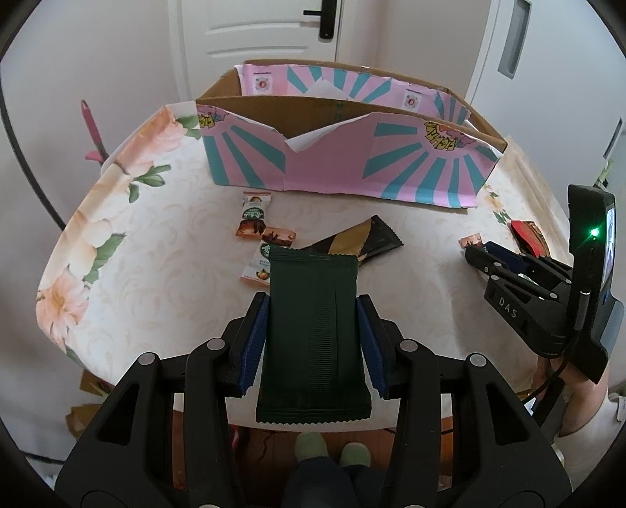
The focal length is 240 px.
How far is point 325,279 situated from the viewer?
12.6 cm

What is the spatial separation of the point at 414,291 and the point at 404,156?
0.406 ft

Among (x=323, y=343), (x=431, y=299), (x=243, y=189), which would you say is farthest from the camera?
(x=243, y=189)

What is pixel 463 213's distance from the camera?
252 mm

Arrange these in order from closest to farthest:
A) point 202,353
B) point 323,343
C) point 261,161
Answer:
point 202,353 → point 323,343 → point 261,161

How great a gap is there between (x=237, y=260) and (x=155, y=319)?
0.086m

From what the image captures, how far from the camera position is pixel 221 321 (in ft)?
0.522

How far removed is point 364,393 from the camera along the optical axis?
0.086m

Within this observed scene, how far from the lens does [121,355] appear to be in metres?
0.127

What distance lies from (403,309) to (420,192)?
13.3cm

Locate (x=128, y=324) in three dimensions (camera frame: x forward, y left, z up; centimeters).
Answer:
(14.4, 15.1, -7.0)

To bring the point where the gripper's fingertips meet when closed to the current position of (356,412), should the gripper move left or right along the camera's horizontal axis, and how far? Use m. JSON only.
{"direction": "right", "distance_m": 0.019}

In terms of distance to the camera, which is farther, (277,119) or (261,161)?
(261,161)

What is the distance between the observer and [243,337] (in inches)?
3.10

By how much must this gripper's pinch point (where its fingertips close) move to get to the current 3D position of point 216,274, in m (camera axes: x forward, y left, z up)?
(0.052, 0.077, 0.005)

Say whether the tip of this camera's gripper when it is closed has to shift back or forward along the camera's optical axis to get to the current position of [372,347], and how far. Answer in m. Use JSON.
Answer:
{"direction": "back", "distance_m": 0.051}

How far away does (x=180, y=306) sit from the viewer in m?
0.162

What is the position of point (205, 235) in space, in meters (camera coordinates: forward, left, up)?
(0.206, 0.099, 0.002)

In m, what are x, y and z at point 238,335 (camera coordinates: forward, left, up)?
(0.080, 0.027, -0.036)

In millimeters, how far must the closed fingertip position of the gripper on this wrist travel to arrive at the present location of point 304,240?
86

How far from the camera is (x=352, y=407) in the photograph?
0.082 m

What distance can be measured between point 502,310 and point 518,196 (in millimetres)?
308

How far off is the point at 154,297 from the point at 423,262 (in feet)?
0.775

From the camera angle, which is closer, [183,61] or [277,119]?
[277,119]

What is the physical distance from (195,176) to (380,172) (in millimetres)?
211

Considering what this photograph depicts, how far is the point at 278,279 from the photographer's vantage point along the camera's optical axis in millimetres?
126
